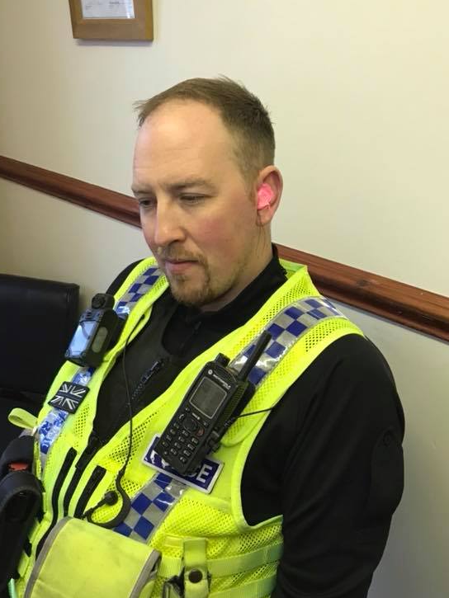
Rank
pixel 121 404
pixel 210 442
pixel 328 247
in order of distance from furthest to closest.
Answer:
pixel 328 247 → pixel 121 404 → pixel 210 442

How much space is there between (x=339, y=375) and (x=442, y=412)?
0.36 meters

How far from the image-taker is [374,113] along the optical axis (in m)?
1.07

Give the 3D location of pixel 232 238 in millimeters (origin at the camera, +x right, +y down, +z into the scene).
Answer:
(12, -90, 904)

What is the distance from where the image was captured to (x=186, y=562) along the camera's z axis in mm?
817

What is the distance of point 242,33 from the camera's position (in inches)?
49.6

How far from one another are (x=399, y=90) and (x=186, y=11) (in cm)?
58

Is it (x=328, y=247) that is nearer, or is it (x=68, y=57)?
(x=328, y=247)

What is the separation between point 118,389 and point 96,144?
36.9 inches

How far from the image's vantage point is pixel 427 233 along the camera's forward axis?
41.0 inches

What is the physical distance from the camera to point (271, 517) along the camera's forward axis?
88 cm

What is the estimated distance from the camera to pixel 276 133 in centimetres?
124

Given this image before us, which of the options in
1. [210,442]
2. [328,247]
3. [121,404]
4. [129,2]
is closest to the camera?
[210,442]

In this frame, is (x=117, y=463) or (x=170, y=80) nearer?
(x=117, y=463)

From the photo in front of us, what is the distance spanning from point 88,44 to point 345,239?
0.95 m

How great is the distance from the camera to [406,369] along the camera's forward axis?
3.69 feet

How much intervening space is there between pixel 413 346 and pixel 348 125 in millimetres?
418

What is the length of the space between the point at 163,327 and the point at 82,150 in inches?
36.1

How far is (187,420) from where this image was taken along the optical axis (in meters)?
0.84

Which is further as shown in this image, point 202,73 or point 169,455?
point 202,73

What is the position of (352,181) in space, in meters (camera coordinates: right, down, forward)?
(0.24, -0.22, 1.13)

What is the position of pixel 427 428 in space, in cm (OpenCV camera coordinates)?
(37, 24, 111)

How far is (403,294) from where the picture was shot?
1.08m
